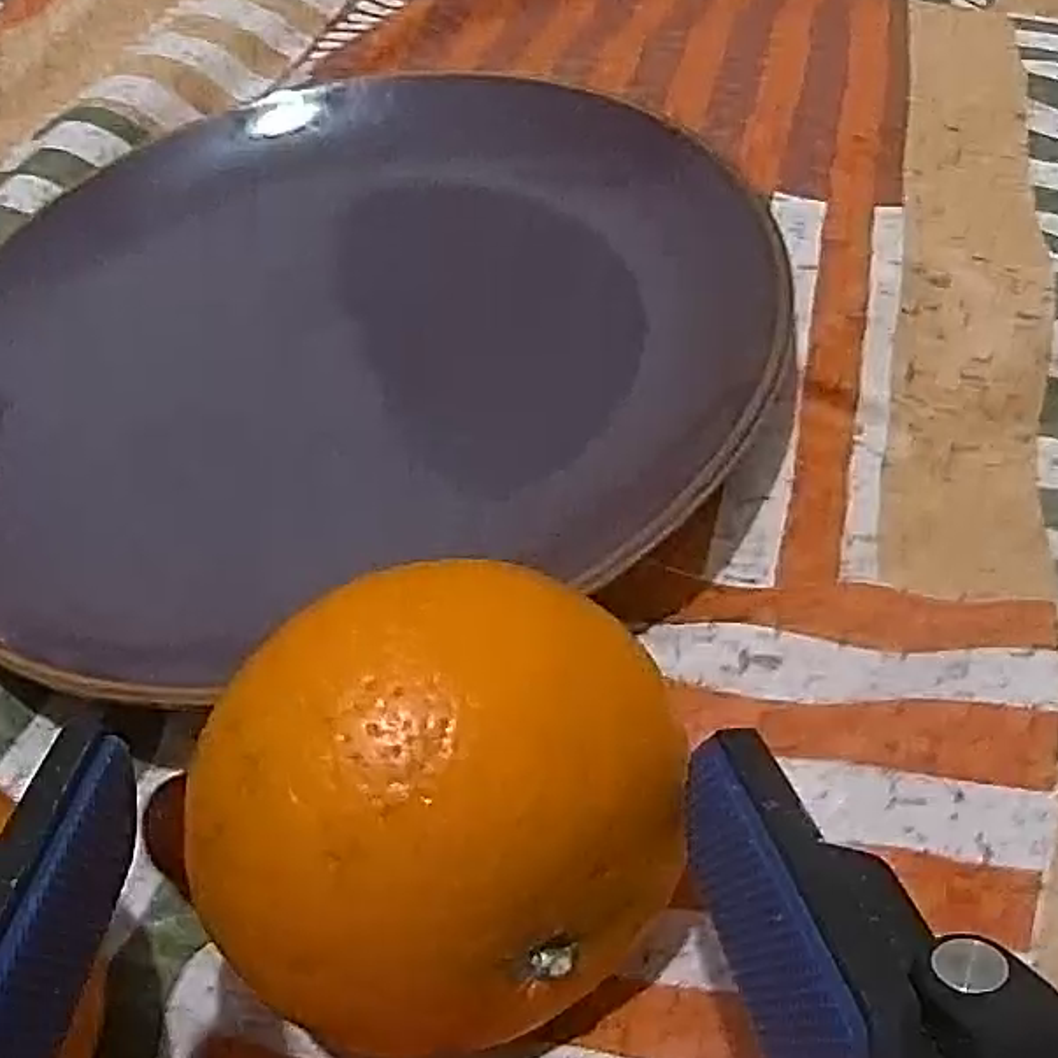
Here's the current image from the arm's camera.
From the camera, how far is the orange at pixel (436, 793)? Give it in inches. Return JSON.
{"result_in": 4.1}
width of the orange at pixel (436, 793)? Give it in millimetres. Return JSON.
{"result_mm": 59}
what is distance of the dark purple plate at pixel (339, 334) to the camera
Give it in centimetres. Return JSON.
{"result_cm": 23.4}
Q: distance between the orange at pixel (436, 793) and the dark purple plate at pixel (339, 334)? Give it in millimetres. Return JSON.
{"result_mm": 145}
